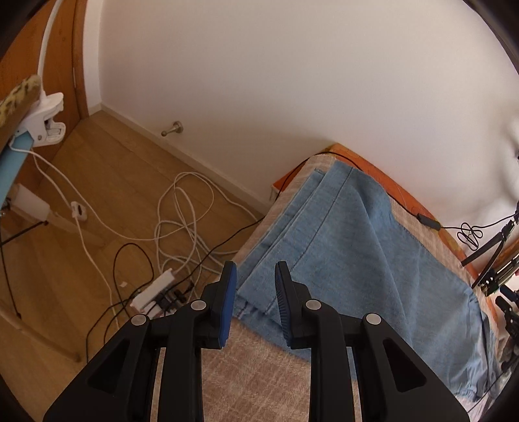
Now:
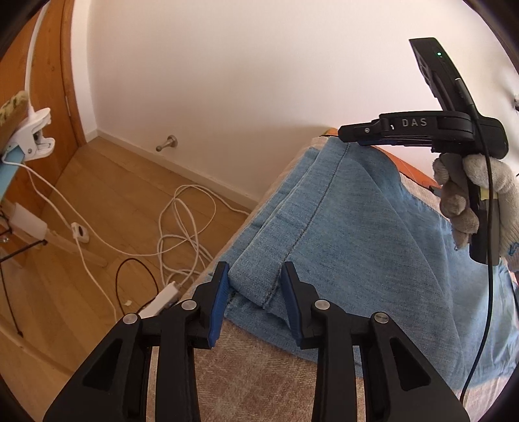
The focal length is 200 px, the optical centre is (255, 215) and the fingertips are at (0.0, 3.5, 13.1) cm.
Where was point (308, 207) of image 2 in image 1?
[309, 232]
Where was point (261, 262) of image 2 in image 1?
[267, 279]
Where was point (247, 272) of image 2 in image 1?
[256, 287]
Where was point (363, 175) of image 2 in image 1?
[359, 206]
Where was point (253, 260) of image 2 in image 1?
[261, 277]
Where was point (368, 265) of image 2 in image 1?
[350, 286]
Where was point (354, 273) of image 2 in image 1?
[337, 292]
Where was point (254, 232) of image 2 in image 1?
[263, 251]
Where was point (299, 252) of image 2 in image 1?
[298, 271]
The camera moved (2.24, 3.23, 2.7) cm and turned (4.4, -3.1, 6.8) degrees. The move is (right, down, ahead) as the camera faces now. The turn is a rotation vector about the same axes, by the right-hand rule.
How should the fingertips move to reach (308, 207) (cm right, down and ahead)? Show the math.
Same point in image 1: (309, 232)
Lens distortion: small
With the camera's turn undone = (309, 232) rotated by (-4.4, 3.1, -6.8) degrees = (324, 241)
Shift in y = 241 - 207 = 34 px
Pixels from centre = 241 - 215 = 26 px
Depth = (focal length × move down - pixels from centre × move ahead) / shift = (200 × 3.23 - 26 × 2.7) / 34 = (646 - 70.2) / 34 = 575.8 / 34 = 16.9 cm
Right of the camera = (x - centre x) × depth / focal length = (308 - 255) × 16.9 / 200 = 4.5 cm
Down from the camera = (y - centre y) × depth / focal length = (207 - 215) × 16.9 / 200 = -0.7 cm
Offset = (right, down, depth) - fingertips = (4.5, -0.7, 16.9) - (0.0, 3.5, 13.1) = (4.5, -4.2, 3.8) cm
Between the fingers? no
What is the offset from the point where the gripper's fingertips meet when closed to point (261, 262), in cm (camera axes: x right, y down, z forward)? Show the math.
Same point in image 1: (267, 279)
Lens distortion: too large to triangulate
Depth ≈ 12.4 cm
Right of the camera = (x - centre x) × depth / focal length = (261 - 255) × 12.4 / 200 = 0.4 cm
Down from the camera = (y - centre y) × depth / focal length = (262 - 215) × 12.4 / 200 = 2.9 cm
Offset = (right, down, depth) - fingertips = (0.4, 2.9, 12.4) - (0.0, 3.5, 13.1) = (0.4, -0.6, -0.7) cm
Between the fingers? yes
